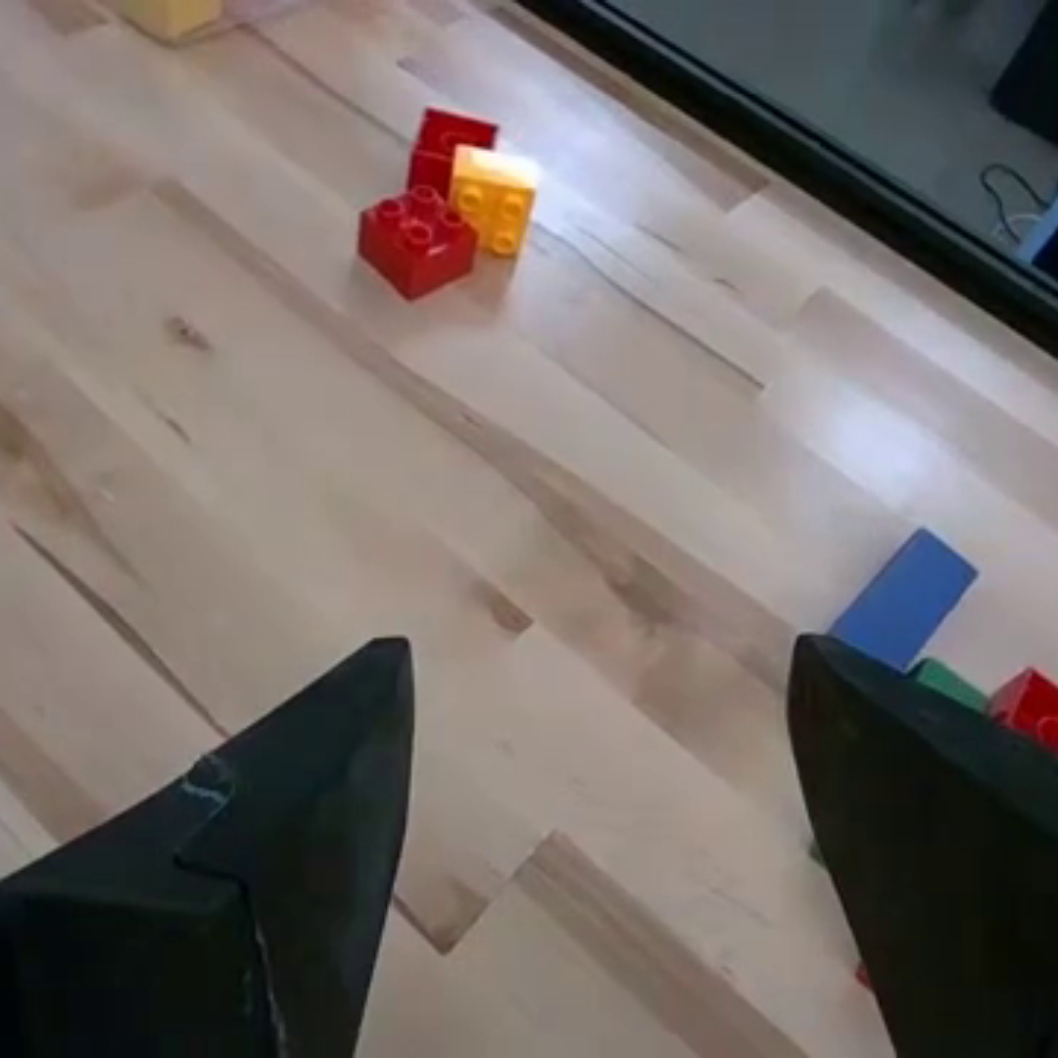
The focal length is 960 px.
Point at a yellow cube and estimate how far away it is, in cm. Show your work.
Pixel: (495, 177)
Edges: (480, 241), (500, 152)
Span in the image = √((500 − 480)² + (241 − 152)²) = 91 px
Real span ≈ 3.3 cm
Depth = focal length × real span ÷ span in the image = 960 × 3.3 ÷ 91 = 34.8 cm
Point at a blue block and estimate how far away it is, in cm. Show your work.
Pixel: (912, 592)
Edges: (877, 580), (934, 627)
Span in the image = √((934 − 877)² + (627 − 580)²) = 74 px
Real span ≈ 2.3 cm
Depth = focal length × real span ÷ span in the image = 960 × 2.3 ÷ 74 = 29.8 cm
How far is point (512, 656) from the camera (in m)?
0.28
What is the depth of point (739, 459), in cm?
34.4
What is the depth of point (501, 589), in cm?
29.4
